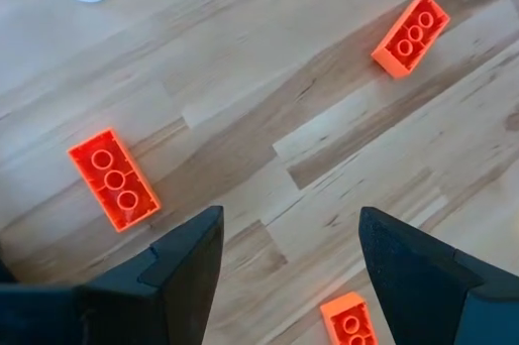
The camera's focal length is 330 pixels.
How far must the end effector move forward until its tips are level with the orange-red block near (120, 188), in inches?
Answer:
Approx. 4.2 inches.
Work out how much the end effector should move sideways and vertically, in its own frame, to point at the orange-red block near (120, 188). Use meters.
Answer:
You'd move 0.110 meters left and 0.034 meters down.
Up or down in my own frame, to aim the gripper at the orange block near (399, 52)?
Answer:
Move up.
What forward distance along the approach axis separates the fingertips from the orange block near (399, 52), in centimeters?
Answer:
I'd say 18.7 centimeters.
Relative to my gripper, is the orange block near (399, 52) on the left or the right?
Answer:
Right, I think.
